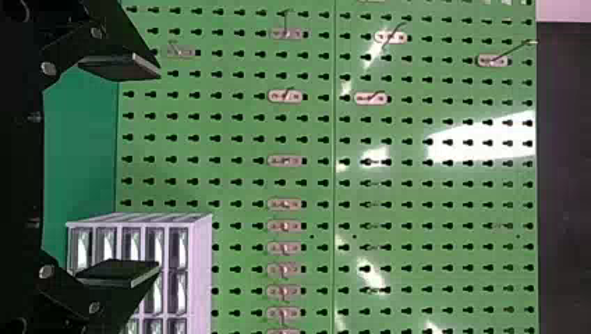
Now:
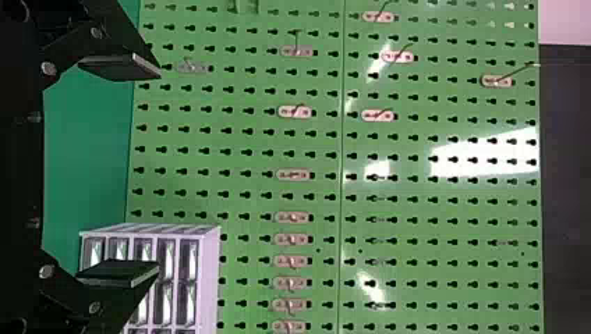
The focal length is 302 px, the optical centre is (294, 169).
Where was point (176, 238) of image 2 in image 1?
[165, 227]
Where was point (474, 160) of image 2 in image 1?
[469, 143]
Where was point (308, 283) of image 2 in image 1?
[302, 269]
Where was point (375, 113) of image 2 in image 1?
[368, 96]
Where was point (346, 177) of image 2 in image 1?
[339, 162]
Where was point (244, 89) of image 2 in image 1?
[233, 74]
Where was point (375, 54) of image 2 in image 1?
[367, 35]
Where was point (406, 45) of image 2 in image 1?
[399, 24]
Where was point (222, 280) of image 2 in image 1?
[215, 268]
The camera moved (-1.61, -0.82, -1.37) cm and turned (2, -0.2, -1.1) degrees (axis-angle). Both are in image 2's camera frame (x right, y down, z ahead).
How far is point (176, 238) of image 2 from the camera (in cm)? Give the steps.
In image 1: (165, 227)
Lens distortion: small
With the camera's turn undone = (165, 227) rotated by (-2, 0.2, 1.1) degrees = (164, 235)
Disparity in x = 164 - 176 = -12 px
Pixels from centre = 164 - 294 = -130 px
Depth = (focal length · move right - pixels from centre · move ahead) / disparity = (302 · (-1.61) - (-130) · (-1.37)) / (-12) = (-486.22 - 178.1) / (-12) = -664.32 / (-12) = 55.4 cm
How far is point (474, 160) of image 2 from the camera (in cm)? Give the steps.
In image 1: (469, 143)
Lens distortion: small
With the camera's turn undone = (469, 143) rotated by (-2, 0.2, 1.1) degrees = (470, 157)
Disparity in x = 470 - 474 = -4 px, too small to triangulate
Estimated depth ≈ 75.1 cm
